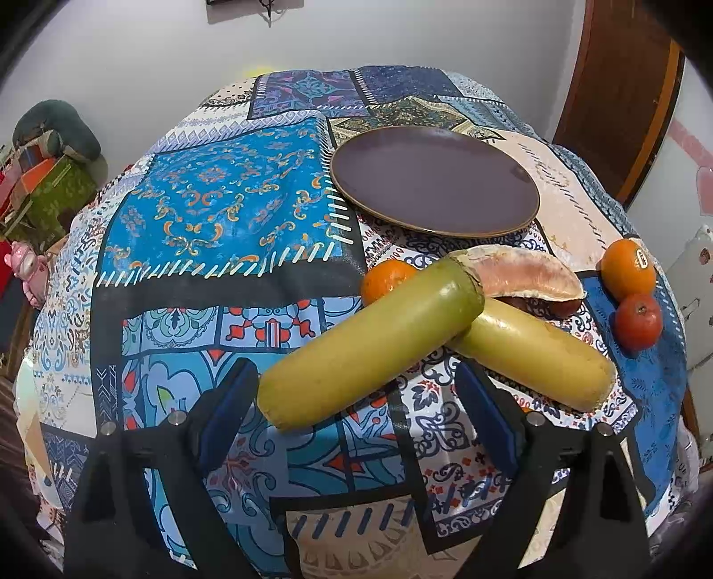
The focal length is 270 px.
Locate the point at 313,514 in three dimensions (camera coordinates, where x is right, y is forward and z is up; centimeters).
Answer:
(-2.0, 9.1, -10.2)

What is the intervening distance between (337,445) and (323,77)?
0.612 meters

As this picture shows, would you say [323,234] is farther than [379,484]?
Yes

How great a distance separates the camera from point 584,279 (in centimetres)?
17.7

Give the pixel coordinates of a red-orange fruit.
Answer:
[638, 322]

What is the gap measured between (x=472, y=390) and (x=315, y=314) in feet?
0.319

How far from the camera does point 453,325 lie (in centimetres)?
11.1

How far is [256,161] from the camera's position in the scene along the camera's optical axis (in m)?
0.259

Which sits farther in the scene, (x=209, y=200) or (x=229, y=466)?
(x=209, y=200)

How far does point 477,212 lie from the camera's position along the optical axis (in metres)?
0.208

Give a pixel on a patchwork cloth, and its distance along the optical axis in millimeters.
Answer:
[214, 209], 204 millimeters

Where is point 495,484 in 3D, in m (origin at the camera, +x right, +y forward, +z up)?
(0.068, 0.096, -0.098)

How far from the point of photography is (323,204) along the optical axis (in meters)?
0.201

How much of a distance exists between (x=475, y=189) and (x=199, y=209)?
0.250 metres

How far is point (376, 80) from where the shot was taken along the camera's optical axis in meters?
0.460

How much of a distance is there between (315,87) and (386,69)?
0.636 ft

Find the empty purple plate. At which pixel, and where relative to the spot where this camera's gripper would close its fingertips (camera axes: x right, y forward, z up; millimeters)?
[435, 181], offset (72, 102, 133)

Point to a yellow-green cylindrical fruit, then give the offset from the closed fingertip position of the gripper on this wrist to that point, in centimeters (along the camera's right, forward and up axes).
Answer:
[370, 345], offset (0.6, -2.0, 1.1)

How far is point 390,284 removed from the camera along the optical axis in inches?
5.59

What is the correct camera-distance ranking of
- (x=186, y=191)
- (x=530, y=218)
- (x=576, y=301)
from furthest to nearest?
(x=186, y=191) > (x=530, y=218) > (x=576, y=301)

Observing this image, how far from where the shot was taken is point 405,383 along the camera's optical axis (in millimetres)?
135

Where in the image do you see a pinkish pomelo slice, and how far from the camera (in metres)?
[526,276], 0.153 metres
